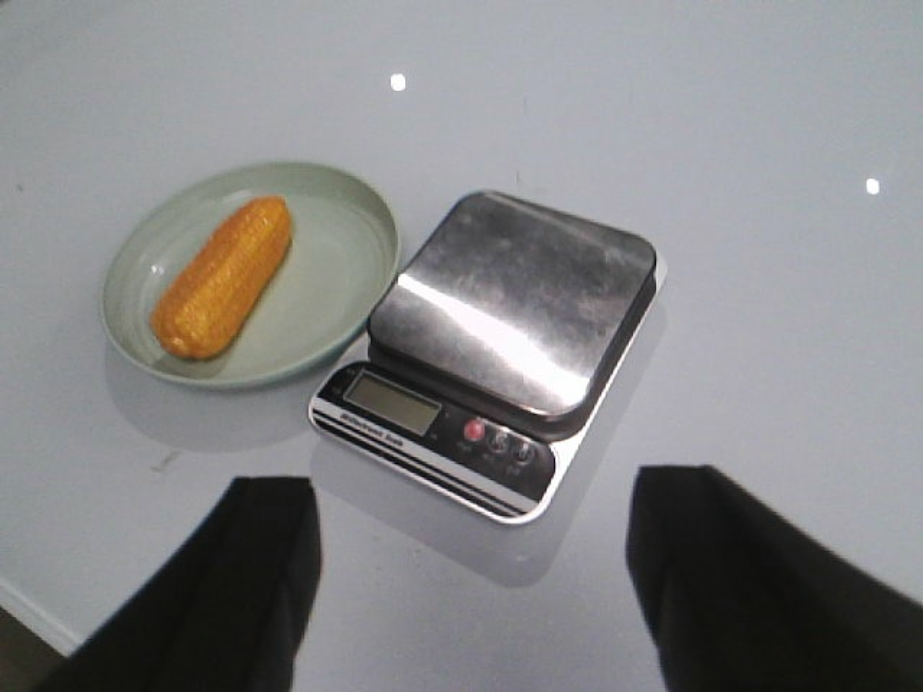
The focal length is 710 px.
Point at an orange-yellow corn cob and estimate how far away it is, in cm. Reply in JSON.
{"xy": [199, 313], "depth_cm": 42.4}
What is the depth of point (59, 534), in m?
0.385
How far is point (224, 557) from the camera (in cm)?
9.3
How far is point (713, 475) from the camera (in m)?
0.108
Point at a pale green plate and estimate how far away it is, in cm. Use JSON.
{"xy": [338, 267], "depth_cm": 48.7}
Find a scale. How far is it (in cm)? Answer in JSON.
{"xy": [472, 382], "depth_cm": 37.8}
